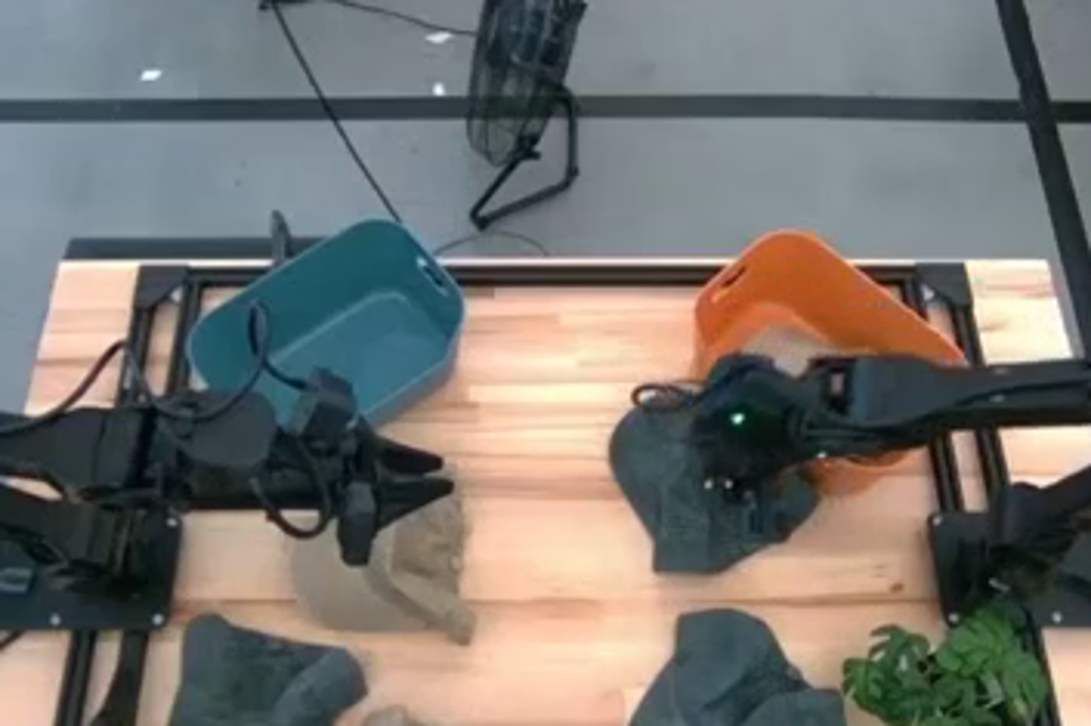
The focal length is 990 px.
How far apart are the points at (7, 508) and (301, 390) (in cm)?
30.1
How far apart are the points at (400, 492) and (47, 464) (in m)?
0.254
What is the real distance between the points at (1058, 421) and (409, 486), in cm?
48.7
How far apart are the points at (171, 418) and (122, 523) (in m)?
0.324
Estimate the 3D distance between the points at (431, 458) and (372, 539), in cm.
12.9
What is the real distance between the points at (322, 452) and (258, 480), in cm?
5.3
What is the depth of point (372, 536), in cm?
71.5
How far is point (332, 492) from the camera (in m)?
0.763
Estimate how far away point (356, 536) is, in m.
0.711
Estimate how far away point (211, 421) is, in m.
0.669
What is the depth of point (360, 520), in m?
0.705
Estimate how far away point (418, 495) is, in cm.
78.5
